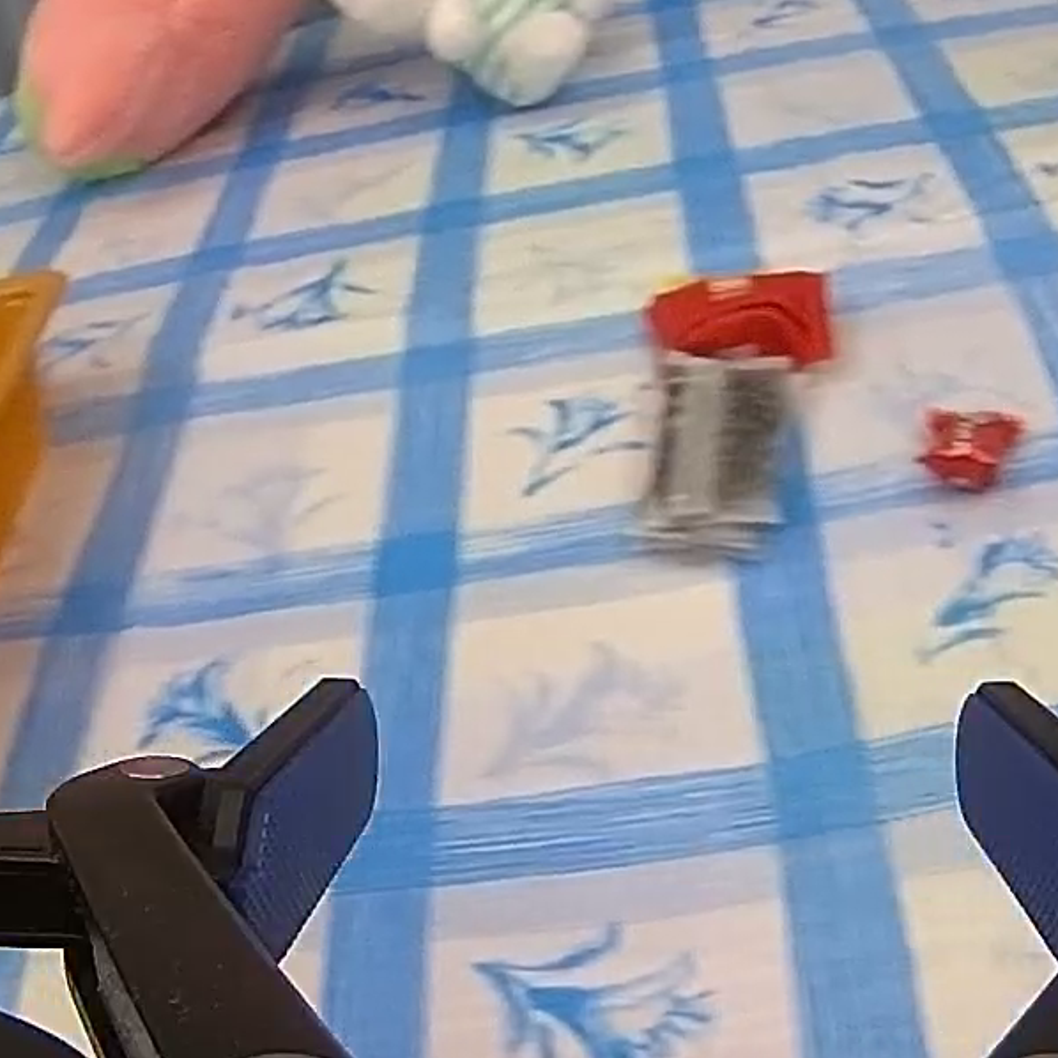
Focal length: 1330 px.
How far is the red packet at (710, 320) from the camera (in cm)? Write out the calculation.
Physical size: about 6.8 cm
Edge pixels: (644, 320), (832, 320)
Size in the image = 832 - 644 = 188 px
Depth = focal length * physical size / size in the image = 1330 * 6.8 / 188 = 48.1 cm
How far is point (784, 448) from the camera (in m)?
0.43
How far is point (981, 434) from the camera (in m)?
0.40
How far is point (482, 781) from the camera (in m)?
0.35
